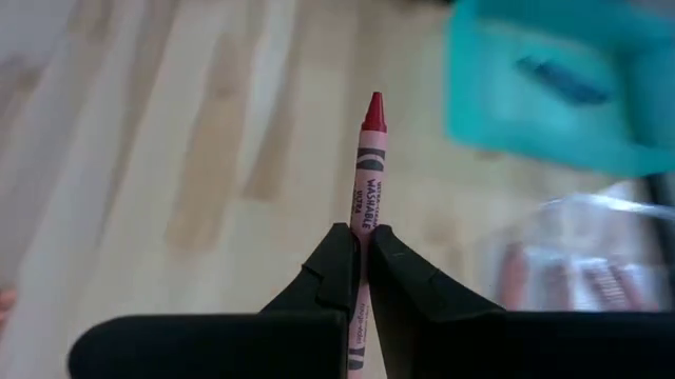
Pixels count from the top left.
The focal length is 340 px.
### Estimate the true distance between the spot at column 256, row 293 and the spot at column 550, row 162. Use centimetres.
33.0 cm

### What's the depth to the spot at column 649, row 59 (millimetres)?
396 mm

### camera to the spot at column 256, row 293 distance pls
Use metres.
0.272 m

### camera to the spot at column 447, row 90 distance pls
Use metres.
0.369 m

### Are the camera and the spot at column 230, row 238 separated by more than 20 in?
no

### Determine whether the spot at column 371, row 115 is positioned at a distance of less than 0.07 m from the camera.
no

